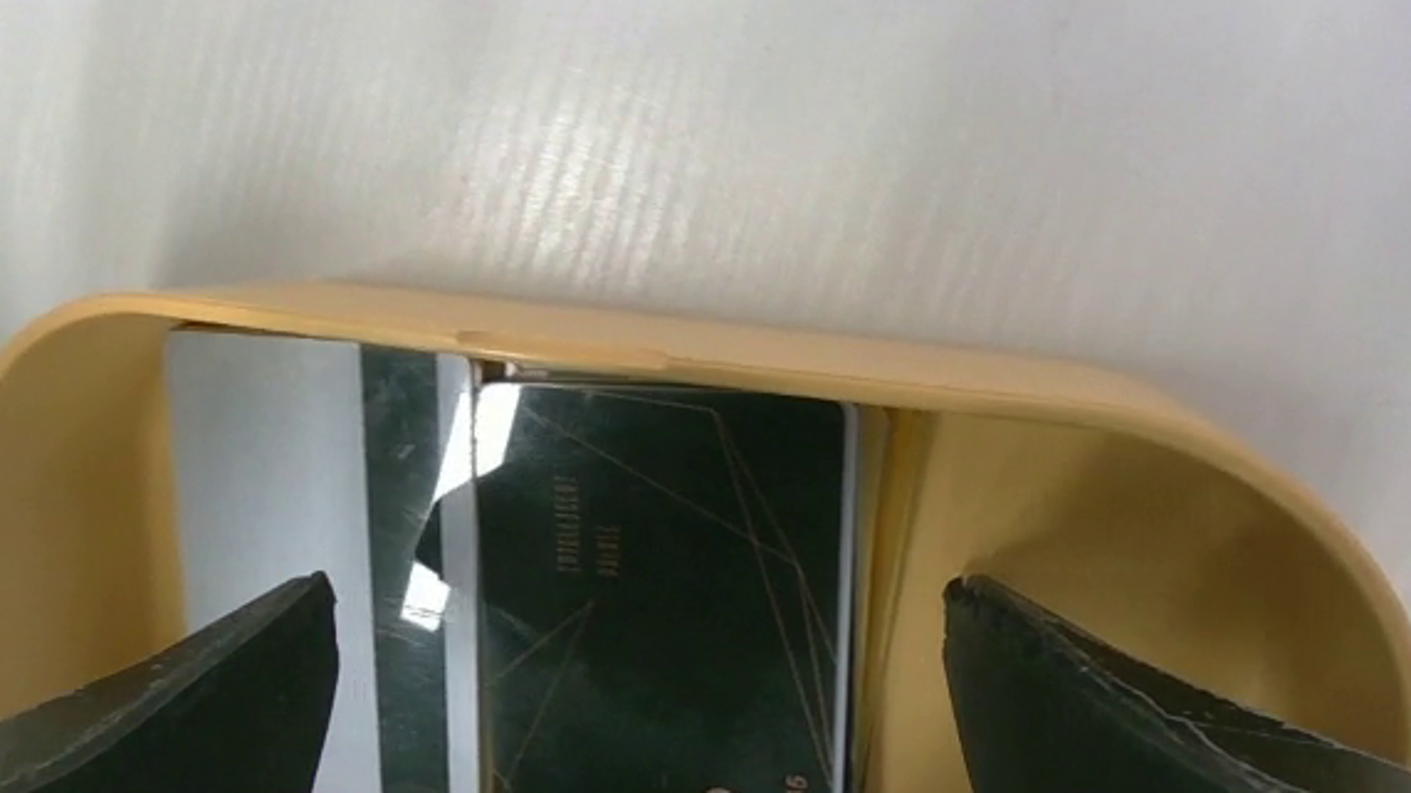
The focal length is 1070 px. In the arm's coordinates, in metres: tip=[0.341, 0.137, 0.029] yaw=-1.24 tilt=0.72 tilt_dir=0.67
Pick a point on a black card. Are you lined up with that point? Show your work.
Black card: at (663, 502)
Going straight down, the gripper lands at: (640, 590)
Gap right in the picture ≈ 0.004 m
Gap up in the picture ≈ 0.014 m
Picture right, in the arm's axes = (cos(yaw), sin(yaw)) = (cos(-1.24), sin(-1.24)) = (0.325, -0.946)
Picture up, in the arm's axes = (-sin(yaw), cos(yaw)) = (0.946, 0.325)
Move = gap right * picture right + gap up * picture up = 0.004 * (0.325, -0.946) + 0.014 * (0.946, 0.325) = (0.015, 0.001) m
New position = tip + move = (0.341, 0.137) + (0.015, 0.001) = (0.356, 0.138) m
Distance to move = sqrt(0.015^2 + 0.001^2) = 0.015 m
Lined up (within 0.02 m)? 0.015 < 0.02, so yes
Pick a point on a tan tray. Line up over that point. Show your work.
Tan tray: at (1093, 497)
Going straight down, the gripper lands at: (640, 590)
Gap right in the picture ≈ 0.061 m
Gap up in the picture ≈ 0.014 m
Picture right, in the arm's axes = (cos(yaw), sin(yaw)) = (cos(-1.24), sin(-1.24)) = (0.325, -0.946)
Picture up, in the arm's axes = (-sin(yaw), cos(yaw)) = (0.946, 0.325)
Move = gap right * picture right + gap up * picture up = 0.061 * (0.325, -0.946) + 0.014 * (0.946, 0.325) = (0.033, -0.053) m
New position = tip + move = (0.341, 0.137) + (0.033, -0.053) = (0.374, 0.084) m
Distance to move = sqrt(0.033^2 + (-0.053)^2) = 0.062 m
Lined up before moving (within 0.02 m)? 0.062 >= 0.02, so no
